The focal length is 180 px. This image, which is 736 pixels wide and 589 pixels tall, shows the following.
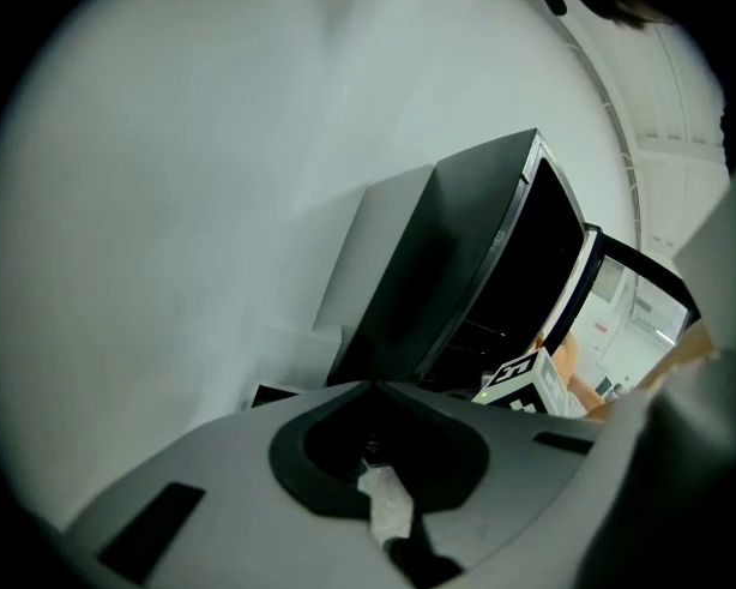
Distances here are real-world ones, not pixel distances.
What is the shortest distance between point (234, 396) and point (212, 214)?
0.445 m

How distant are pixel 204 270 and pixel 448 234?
41.2cm

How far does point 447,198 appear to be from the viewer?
0.386 m

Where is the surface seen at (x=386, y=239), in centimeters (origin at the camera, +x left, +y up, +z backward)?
(-6.0, 18.0, -57.2)

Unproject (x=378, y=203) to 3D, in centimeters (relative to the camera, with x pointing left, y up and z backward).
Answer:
(-3.1, 28.0, -52.0)

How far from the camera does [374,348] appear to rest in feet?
1.688

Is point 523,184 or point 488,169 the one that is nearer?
point 523,184

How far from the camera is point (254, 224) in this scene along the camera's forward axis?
9.80 inches

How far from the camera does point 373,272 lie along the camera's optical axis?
61.3 cm

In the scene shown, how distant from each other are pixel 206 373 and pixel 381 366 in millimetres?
374

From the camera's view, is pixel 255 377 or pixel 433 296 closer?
pixel 433 296

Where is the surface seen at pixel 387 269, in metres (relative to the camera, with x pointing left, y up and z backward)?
(-0.066, 0.084, -0.595)

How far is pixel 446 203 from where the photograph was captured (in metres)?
0.387

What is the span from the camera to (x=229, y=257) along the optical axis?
20.8 cm

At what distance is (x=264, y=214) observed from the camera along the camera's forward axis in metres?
0.268

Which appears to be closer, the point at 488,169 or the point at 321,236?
the point at 488,169

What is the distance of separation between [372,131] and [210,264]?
47.5cm

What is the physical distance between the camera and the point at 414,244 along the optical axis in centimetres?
48.3

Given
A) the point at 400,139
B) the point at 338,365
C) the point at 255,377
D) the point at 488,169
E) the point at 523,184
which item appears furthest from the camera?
the point at 338,365

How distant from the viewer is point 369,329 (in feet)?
1.910

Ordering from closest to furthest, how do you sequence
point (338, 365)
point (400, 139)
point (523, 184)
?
point (523, 184) < point (400, 139) < point (338, 365)

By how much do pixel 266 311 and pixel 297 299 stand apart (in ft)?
0.351

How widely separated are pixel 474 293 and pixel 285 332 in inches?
20.47
